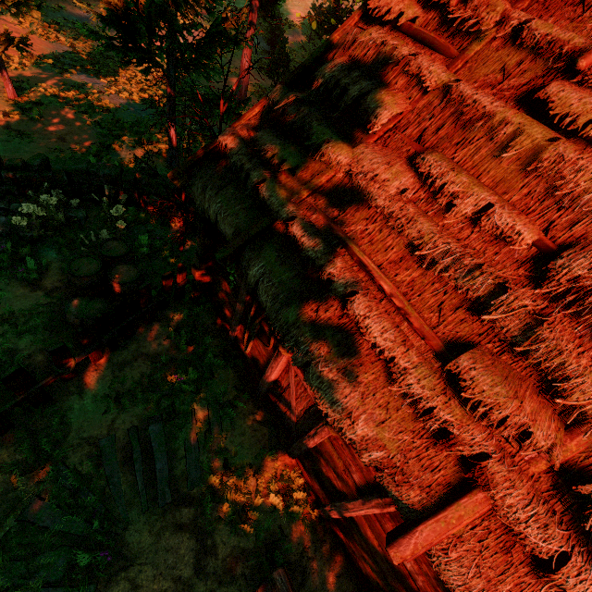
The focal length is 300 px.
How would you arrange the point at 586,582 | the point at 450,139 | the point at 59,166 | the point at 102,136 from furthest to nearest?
1. the point at 102,136
2. the point at 59,166
3. the point at 450,139
4. the point at 586,582

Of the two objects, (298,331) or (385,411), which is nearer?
(385,411)

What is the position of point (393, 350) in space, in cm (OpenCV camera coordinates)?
(108, 60, 329)

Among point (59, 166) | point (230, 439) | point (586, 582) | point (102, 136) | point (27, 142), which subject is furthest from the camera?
point (102, 136)

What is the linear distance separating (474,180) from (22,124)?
14.1 metres

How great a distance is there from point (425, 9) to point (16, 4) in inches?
501

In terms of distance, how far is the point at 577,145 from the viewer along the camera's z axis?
3.27 metres

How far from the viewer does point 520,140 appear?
3320 millimetres

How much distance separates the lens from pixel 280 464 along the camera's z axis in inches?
237

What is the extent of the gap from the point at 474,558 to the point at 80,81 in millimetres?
19900

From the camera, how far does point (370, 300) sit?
3.53 m

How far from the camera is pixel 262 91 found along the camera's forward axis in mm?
21969

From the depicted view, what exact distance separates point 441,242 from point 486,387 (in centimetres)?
159

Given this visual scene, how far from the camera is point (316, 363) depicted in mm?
3729

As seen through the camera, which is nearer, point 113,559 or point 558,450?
point 558,450

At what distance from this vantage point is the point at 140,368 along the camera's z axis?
21.0 feet

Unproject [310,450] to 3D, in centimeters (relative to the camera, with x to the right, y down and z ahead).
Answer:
(26, 283, 544)

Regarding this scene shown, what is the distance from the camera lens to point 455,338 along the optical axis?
3268 millimetres

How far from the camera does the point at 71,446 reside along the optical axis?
5.28 metres

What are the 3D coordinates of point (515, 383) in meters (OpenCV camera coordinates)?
(2.14, 0.85, 2.88)

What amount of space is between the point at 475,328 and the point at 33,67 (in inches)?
771

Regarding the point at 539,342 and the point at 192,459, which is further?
the point at 192,459

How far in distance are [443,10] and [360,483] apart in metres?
6.97
